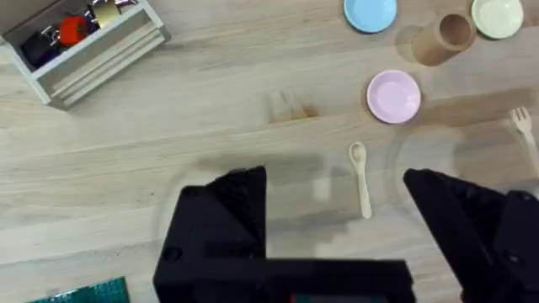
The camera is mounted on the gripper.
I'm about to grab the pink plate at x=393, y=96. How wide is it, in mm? 79
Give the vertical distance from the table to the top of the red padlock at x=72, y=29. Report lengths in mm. 40
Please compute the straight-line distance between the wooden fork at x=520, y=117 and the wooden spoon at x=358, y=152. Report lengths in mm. 254
